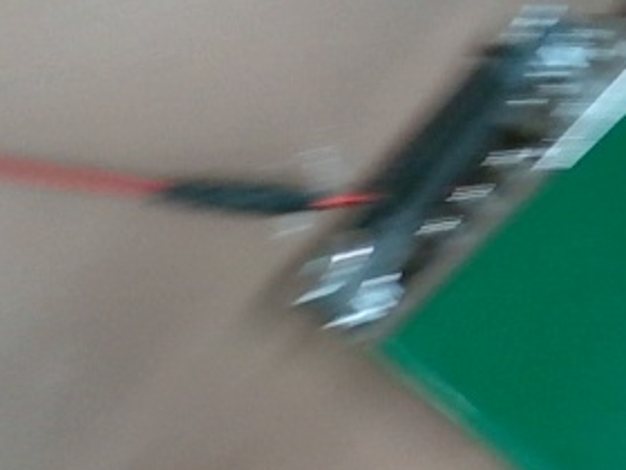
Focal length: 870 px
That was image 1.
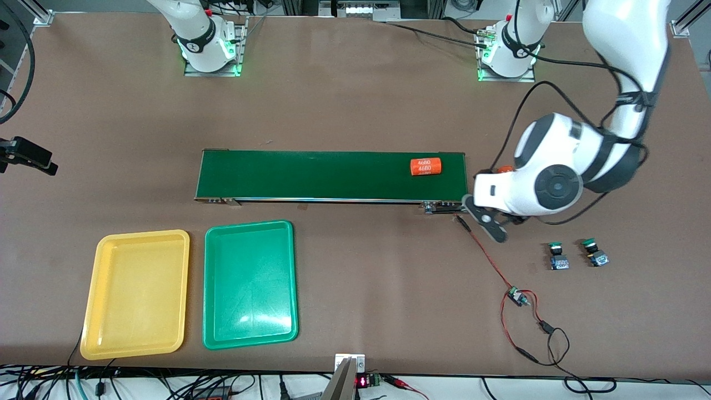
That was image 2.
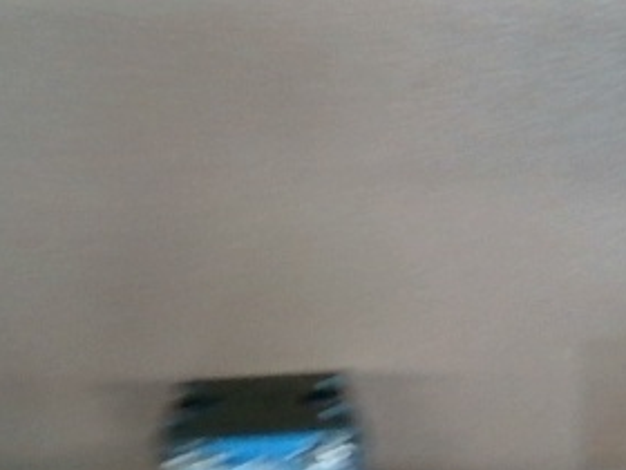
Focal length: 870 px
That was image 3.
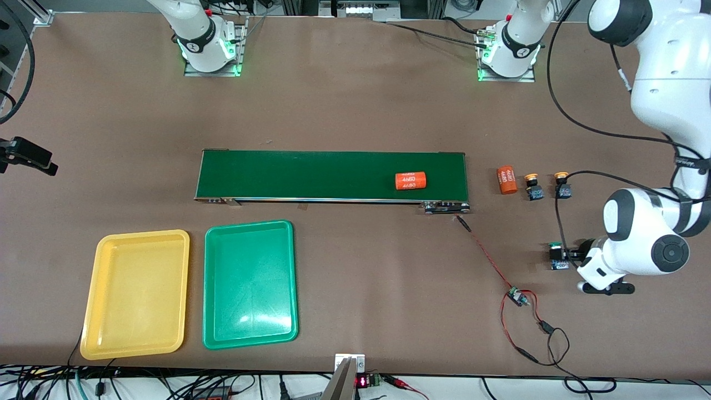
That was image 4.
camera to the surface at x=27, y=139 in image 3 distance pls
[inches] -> 6.1 in
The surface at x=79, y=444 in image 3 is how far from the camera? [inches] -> 6.6 in
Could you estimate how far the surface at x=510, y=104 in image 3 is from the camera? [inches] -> 6.2 in
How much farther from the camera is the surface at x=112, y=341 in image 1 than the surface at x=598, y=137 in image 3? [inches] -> 6.7 in
